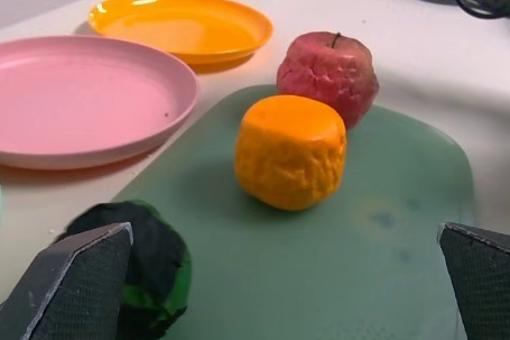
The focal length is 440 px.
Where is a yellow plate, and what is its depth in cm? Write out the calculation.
Position in the image: (204, 29)
Endpoints: (88, 22), (272, 33)
Apparent size = √((272 - 88)² + (33 - 22)²) = 184 px
Physical size ≈ 19.2 cm
Depth = focal length × physical size / apparent size = 440 × 19.2 / 184 = 45.9 cm
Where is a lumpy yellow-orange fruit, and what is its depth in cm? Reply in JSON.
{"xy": [291, 141], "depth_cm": 24.0}
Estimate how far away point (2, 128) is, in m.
0.308
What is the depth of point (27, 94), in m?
0.345
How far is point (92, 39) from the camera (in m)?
0.383
